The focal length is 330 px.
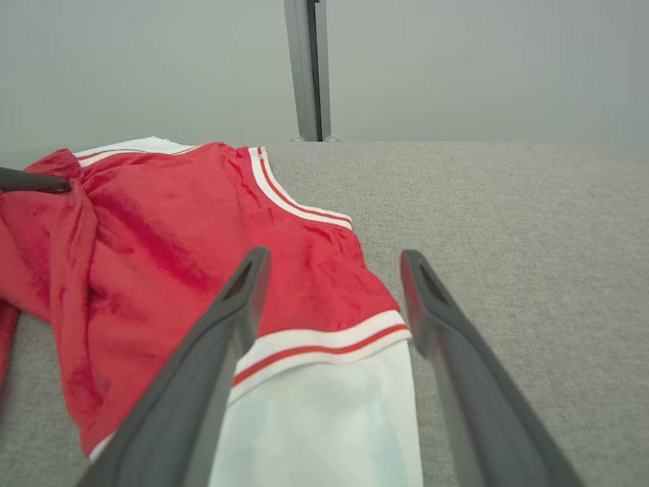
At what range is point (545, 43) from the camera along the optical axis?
1.603ft

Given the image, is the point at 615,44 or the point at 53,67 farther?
the point at 53,67

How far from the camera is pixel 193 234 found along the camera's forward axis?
204 mm

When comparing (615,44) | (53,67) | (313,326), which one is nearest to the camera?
(313,326)

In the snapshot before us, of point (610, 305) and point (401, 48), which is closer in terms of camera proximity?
point (610, 305)

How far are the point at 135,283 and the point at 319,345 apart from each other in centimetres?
9.9

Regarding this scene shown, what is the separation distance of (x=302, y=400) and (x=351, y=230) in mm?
115

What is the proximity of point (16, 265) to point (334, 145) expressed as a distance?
275 millimetres

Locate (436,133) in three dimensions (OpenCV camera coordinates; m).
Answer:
(0.211, -0.208, 0.611)

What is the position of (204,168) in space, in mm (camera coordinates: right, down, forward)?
(-102, -64, 284)

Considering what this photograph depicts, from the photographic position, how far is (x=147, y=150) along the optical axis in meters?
0.342

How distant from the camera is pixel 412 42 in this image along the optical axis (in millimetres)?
521

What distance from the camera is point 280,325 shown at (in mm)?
156

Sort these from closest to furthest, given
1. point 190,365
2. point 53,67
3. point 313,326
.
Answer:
1. point 190,365
2. point 313,326
3. point 53,67

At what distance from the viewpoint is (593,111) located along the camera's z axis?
0.539m

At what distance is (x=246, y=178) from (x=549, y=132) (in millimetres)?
579

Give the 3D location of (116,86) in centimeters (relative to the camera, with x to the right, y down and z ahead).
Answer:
(-40.0, -30.3, 63.5)

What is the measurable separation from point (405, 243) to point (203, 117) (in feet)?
1.906

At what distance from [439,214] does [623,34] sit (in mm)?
529

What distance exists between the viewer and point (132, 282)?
17.1cm

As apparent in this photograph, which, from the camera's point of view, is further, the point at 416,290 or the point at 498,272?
the point at 498,272

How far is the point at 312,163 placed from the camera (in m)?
0.315

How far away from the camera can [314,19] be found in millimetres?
529
